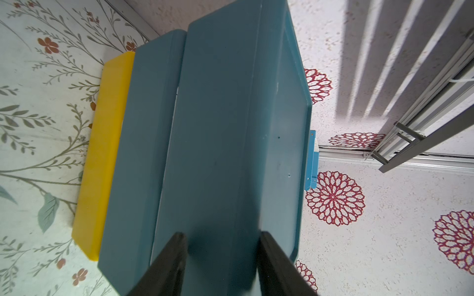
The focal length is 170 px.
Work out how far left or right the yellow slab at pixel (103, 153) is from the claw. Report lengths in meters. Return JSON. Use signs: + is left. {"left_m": 0.123}
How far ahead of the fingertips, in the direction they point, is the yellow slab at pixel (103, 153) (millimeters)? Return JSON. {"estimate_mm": 84}
